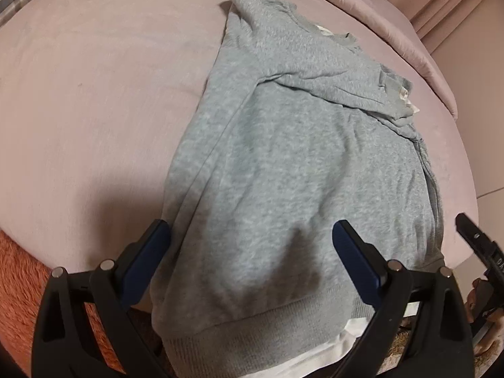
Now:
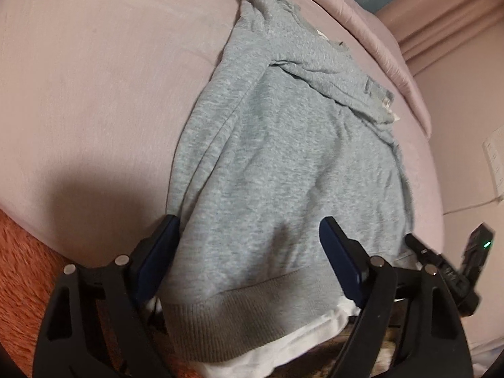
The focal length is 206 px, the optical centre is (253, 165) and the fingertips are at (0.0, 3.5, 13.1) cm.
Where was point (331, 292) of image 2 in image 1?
[335, 321]
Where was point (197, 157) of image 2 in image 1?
[177, 202]
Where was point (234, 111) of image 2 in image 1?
[214, 148]
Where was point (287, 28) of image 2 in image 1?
[280, 34]
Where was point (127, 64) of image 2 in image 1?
[112, 116]
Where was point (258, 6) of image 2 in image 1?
[244, 17]
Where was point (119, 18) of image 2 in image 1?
[102, 65]
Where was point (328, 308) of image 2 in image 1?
[329, 336]
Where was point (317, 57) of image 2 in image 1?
[317, 60]
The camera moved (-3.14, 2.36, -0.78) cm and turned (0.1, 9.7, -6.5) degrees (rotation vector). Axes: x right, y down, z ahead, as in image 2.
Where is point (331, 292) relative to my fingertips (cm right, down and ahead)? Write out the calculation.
In image 1: (335, 321)
Lens distortion: large, but it has little effect on this depth
With the camera's turn undone = (335, 321) rotated by (-0.1, -9.7, 6.5) degrees = (280, 321)
Parallax in x = 280 - 331 = -51 px
Pixels from centre = 280 - 253 = 27 px
Depth = (focal length * move right - pixels from centre * move ahead) / parallax = (206 * (-3.14) - 27 * (-0.78)) / (-51) = (-646.84 - (-21.06)) / (-51) = -625.78 / (-51) = 12.3 cm
Right of the camera ~ 5.8 cm
Down from the camera ~ 9.4 cm
Offset = (right, down, depth) - fingertips = (5.8, 9.4, 12.3) - (0.0, 3.5, 13.1) = (5.8, 5.9, -0.8) cm
Between the fingers? no
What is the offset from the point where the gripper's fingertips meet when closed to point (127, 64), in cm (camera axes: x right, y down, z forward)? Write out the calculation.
In image 1: (112, 116)
Lens distortion: large, but it has little effect on this depth
With the camera's turn undone = (112, 116) rotated by (-0.1, -9.7, 6.5) degrees = (62, 89)
Parallax in x = 62 - 127 = -65 px
Pixels from centre = 62 - 253 = -191 px
Depth = (focal length * move right - pixels from centre * move ahead) / parallax = (206 * (-3.14) - (-191) * (-0.78)) / (-65) = (-646.84 - 148.98) / (-65) = -795.82 / (-65) = 12.2 cm
Right of the camera ~ -9.7 cm
Down from the camera ~ -7.7 cm
Offset = (right, down, depth) - fingertips = (-9.7, -7.7, 12.2) - (0.0, 3.5, 13.1) = (-9.7, -11.2, -0.9) cm
Between the fingers? no
